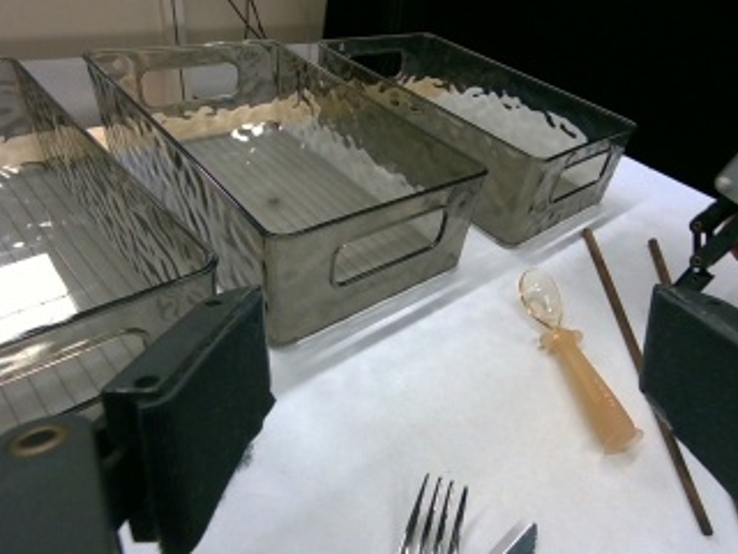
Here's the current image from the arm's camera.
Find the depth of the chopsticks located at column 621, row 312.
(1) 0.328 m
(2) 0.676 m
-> 1
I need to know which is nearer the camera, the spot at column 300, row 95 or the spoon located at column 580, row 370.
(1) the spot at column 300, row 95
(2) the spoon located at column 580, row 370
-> 2
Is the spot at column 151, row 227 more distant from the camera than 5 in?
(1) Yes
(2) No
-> 1
